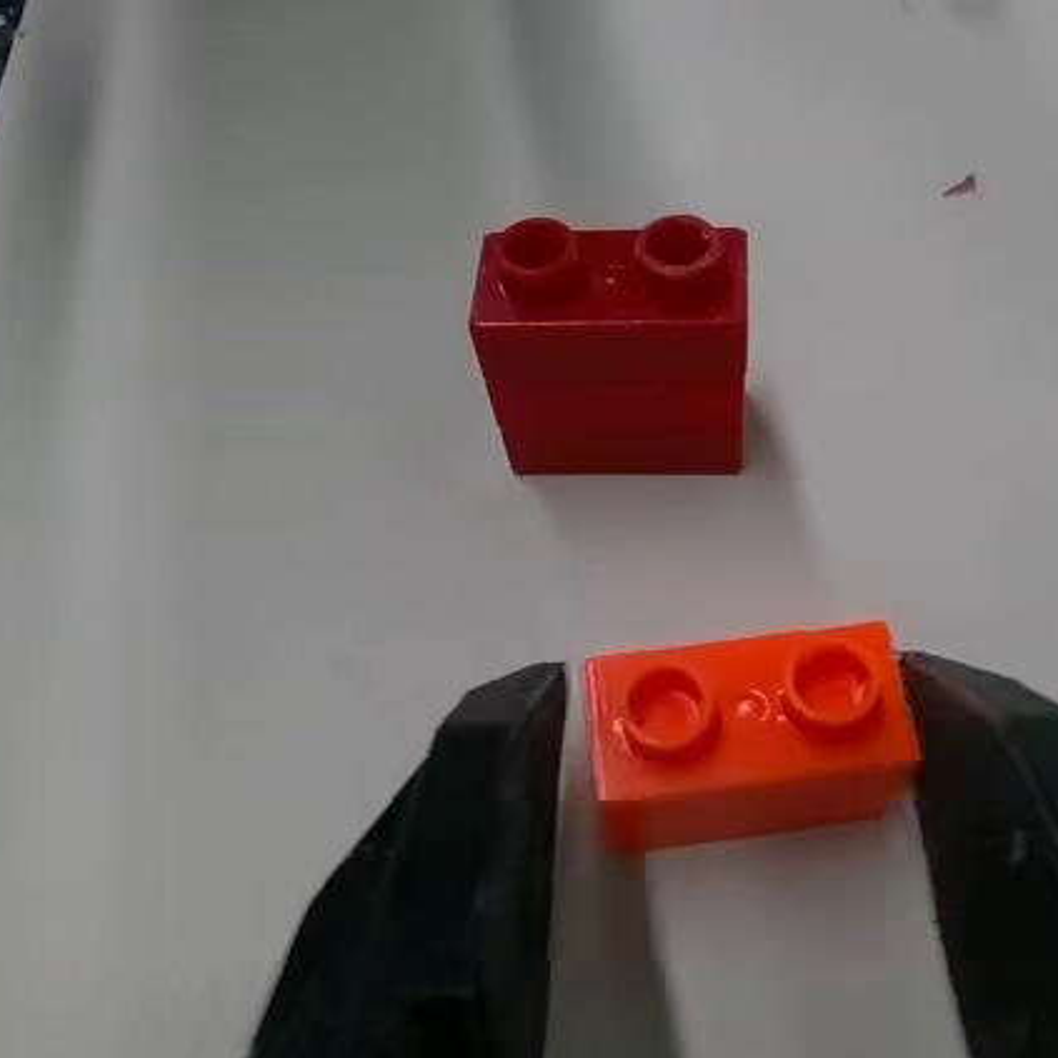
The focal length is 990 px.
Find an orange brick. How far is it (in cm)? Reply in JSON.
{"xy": [751, 724], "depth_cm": 9.6}
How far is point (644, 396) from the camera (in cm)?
11.9
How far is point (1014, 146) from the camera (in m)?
0.16
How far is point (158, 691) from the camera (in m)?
0.12
